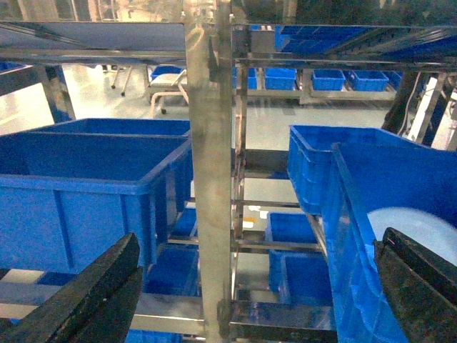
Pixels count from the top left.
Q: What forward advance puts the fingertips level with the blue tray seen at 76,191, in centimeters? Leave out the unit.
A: 26.4
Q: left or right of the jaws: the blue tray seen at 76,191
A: left
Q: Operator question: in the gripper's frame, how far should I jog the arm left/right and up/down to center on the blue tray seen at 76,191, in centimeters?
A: 22.8 left; 15.1 down
